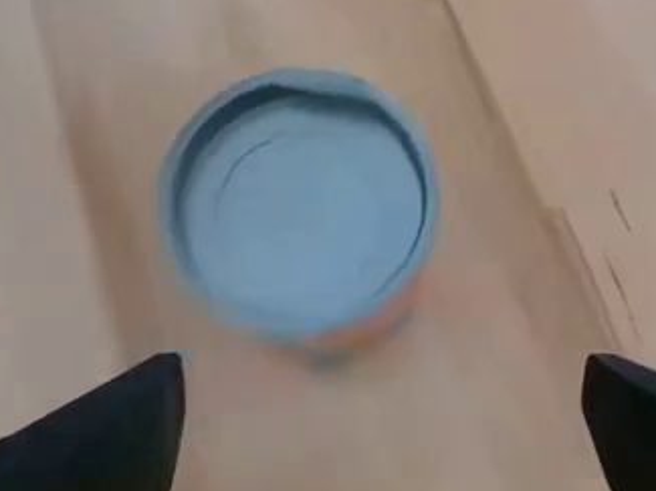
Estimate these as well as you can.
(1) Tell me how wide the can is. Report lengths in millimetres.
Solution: ~60 millimeters
